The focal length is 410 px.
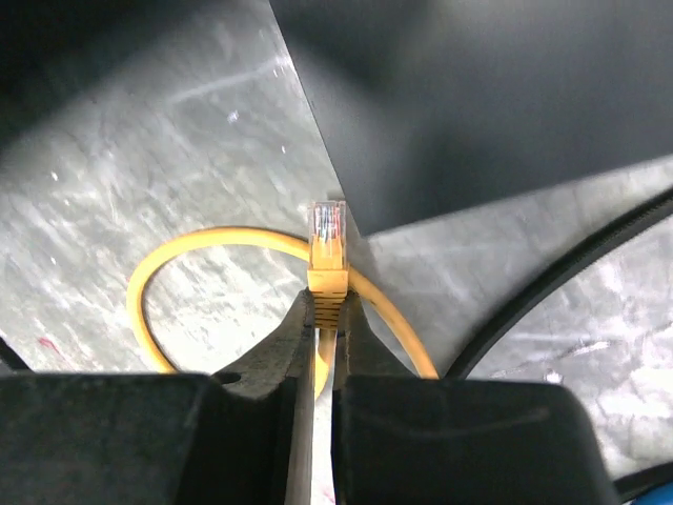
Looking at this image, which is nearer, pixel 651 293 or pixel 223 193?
pixel 651 293

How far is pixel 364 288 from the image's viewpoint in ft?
0.47

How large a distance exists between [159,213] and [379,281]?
3.52 inches

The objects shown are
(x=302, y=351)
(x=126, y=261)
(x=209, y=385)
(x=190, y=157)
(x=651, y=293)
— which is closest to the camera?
(x=209, y=385)

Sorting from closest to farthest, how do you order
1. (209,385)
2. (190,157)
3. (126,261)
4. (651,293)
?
(209,385) → (651,293) → (190,157) → (126,261)

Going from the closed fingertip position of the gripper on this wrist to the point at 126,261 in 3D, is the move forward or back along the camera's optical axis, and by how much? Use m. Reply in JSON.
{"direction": "forward", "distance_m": 0.028}

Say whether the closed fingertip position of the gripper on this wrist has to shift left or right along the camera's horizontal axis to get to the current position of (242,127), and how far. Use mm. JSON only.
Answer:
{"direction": "left", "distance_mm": 28}

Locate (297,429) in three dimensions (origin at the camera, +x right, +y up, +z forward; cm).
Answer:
(-0.7, -2.8, 6.5)

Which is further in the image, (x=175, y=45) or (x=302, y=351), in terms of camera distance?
(x=175, y=45)

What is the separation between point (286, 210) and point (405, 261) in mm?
45

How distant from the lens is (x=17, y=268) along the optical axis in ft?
0.66

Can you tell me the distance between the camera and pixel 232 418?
42 mm

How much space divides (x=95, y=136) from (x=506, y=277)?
156 millimetres

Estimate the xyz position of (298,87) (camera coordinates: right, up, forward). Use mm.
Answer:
(-14, 50, 126)

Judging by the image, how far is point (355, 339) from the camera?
0.10 metres

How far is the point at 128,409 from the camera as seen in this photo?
0.03 metres

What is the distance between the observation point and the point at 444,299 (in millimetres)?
143

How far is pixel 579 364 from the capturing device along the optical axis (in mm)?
139

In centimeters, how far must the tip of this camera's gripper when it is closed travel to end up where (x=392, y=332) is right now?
2.7

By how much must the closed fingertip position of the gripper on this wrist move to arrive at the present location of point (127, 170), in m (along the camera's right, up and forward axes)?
(-0.077, 0.049, 0.007)

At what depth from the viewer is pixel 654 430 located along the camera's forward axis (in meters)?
0.14

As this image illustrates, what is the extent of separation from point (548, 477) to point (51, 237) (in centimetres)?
21.4

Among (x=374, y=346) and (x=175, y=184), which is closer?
(x=374, y=346)

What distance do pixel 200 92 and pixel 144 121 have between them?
0.086 feet

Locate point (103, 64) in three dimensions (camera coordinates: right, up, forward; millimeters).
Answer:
(-83, 64, 141)

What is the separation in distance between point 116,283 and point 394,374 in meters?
0.16

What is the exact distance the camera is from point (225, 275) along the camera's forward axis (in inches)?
6.50
